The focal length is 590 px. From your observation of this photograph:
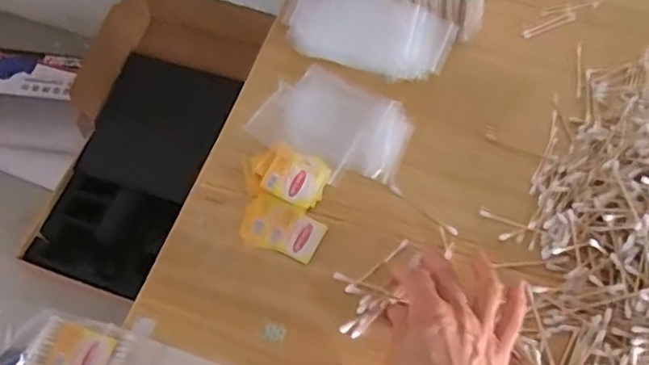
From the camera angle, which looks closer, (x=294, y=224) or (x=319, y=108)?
(x=294, y=224)

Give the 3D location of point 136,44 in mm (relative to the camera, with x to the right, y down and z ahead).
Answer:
(-422, -311, 1323)

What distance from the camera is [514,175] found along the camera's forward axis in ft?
1.897

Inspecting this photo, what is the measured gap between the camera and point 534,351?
19.05 inches

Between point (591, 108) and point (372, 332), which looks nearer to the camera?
point (372, 332)

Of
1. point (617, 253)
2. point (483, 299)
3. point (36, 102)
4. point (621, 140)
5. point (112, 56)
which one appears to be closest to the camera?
point (483, 299)

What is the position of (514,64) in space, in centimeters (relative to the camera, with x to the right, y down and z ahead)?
(21.0, -13.0, 65.0)

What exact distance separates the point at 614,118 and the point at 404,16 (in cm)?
24.0

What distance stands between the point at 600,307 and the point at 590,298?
10 millimetres

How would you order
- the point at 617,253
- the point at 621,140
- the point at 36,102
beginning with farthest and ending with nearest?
the point at 36,102 → the point at 621,140 → the point at 617,253

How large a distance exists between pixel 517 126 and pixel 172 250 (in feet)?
1.194

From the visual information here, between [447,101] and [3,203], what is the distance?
1.615 metres

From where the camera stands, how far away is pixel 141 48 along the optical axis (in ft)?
4.385

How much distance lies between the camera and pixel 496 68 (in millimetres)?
645

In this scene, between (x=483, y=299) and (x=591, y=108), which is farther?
(x=591, y=108)

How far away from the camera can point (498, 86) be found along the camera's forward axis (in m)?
0.634

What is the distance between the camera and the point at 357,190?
1.816ft

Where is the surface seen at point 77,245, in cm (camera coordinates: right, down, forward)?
(-49.3, 12.5, 117.6)

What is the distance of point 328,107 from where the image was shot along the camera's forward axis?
0.589 meters

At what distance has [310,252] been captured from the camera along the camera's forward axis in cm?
52.2

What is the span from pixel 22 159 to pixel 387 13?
1422mm

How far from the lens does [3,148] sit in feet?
5.474

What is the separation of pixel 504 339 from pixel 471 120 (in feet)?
0.805
